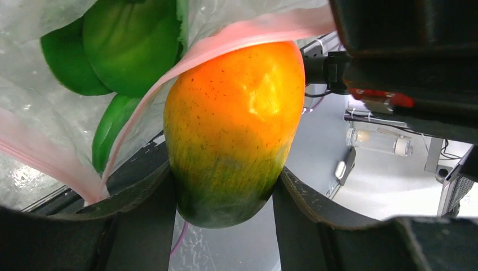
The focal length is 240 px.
The true width of the yellow-red fruit near (231, 125) is 5.7 centimetres.
Measured point to point, the yellow-red fruit near (231, 125) and the zip-top bag near (39, 113) are 25.3 centimetres apart.
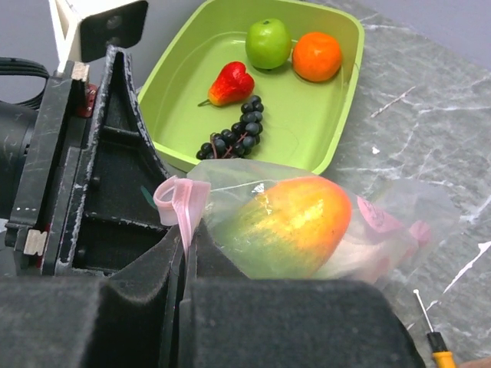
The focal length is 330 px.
The true width of the red fruit near (231, 83) is 5.9 centimetres.
Measured point to point, the orange fruit near (317, 56) and the red fruit near (231, 83) are 14.6 centimetres apart.
